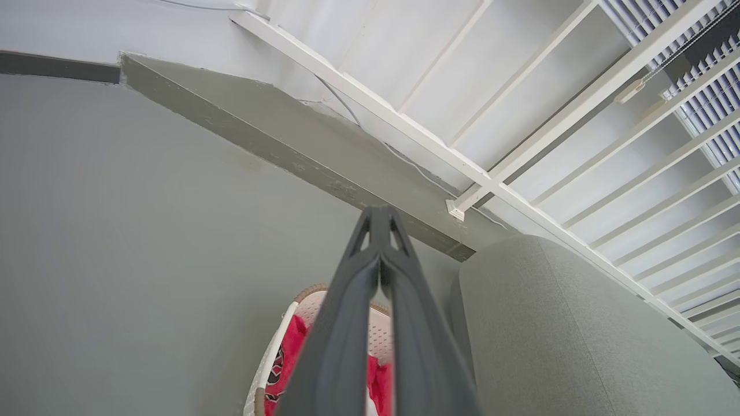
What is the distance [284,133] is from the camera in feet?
2.459

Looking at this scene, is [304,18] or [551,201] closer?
[304,18]

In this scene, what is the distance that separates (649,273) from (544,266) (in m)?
1.027

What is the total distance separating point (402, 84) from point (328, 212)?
0.542 metres

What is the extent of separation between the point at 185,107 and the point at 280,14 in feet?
1.043

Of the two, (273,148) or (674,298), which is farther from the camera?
(674,298)

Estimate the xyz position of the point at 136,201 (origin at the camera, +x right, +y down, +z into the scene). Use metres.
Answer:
(-0.420, 0.005, 0.499)

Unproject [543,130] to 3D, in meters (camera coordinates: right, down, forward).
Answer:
(0.509, -0.202, 0.813)

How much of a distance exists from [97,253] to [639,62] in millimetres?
1196

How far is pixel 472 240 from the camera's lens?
3.193 ft

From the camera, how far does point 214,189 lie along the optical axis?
611 millimetres

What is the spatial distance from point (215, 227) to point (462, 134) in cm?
68.3

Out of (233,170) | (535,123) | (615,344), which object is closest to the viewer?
(615,344)

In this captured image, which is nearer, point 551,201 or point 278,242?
point 278,242

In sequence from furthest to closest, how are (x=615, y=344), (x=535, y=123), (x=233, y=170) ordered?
(x=535, y=123) → (x=233, y=170) → (x=615, y=344)

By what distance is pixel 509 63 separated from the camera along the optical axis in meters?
0.912

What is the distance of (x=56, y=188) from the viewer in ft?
1.431

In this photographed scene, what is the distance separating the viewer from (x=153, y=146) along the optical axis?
1.928 ft

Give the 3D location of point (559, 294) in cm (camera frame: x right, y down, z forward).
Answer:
(36.0, 18.1, 52.2)

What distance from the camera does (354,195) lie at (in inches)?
31.91

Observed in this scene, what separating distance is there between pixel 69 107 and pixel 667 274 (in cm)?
205.0

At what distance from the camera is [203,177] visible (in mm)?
612

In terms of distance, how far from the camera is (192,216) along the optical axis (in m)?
0.545
